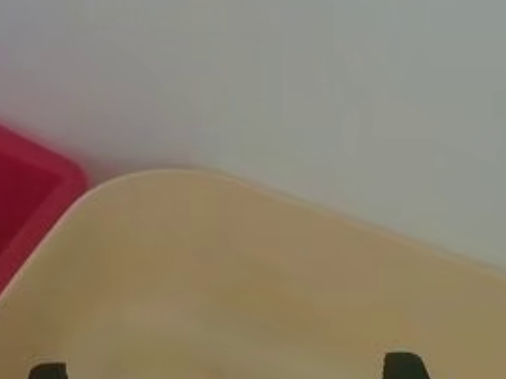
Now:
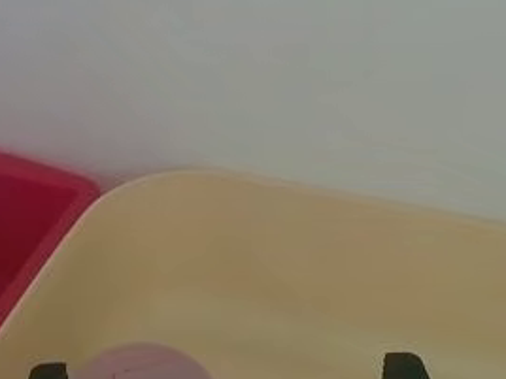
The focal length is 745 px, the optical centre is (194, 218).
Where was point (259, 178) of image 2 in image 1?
[274, 189]
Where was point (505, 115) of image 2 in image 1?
out of view
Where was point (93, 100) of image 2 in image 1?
[94, 71]
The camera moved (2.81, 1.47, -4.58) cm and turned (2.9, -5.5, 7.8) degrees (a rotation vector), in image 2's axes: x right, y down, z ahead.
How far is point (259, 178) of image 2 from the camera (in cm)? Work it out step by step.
In image 1: (274, 189)
Lens distortion: small
Corrected for the turn = (274, 189) rotated by (-2.9, 5.5, -7.8) degrees = (345, 211)
Disparity in x = 345 - 259 = 86 px
Pixels from centre = 345 - 194 = 151 px
Depth = (focal length * move right - pixels from centre * move ahead) / disparity = (745 * 2.81 - 151 * (-4.58)) / 86 = (2093.45 - (-691.58)) / 86 = 2785.03 / 86 = 32.4 cm
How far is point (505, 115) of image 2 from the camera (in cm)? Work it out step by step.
In image 1: out of view, so can't triangulate
Depth by eye ≈ 28.1 cm
